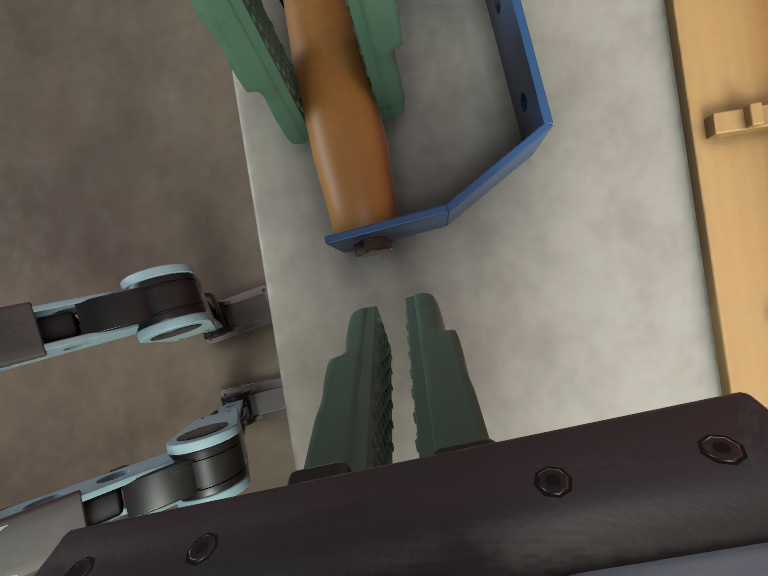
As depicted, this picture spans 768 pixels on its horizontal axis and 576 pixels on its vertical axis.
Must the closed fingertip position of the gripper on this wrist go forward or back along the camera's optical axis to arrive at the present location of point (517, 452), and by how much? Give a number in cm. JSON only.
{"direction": "back", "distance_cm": 9.3}

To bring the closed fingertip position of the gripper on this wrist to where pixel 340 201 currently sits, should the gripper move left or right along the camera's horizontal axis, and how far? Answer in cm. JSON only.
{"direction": "left", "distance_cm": 2.1}

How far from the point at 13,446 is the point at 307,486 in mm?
1470

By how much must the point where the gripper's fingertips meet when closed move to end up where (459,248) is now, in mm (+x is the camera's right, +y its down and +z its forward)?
(26, -30, 19)

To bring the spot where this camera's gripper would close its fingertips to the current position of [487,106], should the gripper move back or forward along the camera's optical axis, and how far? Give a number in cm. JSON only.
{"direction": "forward", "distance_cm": 1.9}

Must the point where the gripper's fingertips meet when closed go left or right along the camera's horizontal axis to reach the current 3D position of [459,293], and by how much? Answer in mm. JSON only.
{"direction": "right", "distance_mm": 26}

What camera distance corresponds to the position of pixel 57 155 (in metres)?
1.094

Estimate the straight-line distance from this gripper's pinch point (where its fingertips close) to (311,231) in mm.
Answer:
59

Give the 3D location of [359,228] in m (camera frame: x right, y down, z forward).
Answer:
(-0.009, -0.021, 0.146)

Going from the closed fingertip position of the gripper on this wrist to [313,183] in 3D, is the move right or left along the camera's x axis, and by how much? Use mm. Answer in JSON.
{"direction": "left", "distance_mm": 36}

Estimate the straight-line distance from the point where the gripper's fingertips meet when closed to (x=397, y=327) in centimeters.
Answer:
2.2

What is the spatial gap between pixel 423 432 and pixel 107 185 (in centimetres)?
126.4

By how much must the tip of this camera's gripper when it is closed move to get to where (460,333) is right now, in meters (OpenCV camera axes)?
(0.027, 0.006, 0.019)

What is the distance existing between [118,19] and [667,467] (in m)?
1.455

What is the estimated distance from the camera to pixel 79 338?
19.22 inches

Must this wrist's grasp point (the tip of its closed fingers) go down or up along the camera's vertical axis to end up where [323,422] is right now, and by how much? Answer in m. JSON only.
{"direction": "down", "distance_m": 0.018}

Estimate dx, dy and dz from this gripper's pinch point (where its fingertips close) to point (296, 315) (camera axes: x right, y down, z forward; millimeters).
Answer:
(-43, -1, 27)

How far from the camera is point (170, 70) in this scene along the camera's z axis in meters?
1.058

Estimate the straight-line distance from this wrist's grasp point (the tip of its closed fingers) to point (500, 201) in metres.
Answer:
0.067

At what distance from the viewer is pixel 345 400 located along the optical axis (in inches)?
4.02
